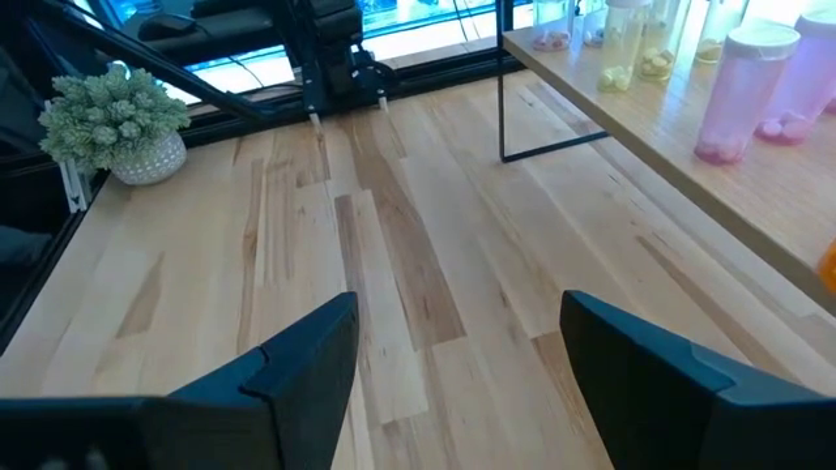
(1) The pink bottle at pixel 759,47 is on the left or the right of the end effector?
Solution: right
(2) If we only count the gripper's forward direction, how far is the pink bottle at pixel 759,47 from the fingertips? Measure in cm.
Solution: roughly 10.5 cm
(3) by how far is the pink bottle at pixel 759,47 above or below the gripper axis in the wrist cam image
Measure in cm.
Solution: 6.9 cm up
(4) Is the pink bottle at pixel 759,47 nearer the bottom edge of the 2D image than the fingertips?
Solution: no
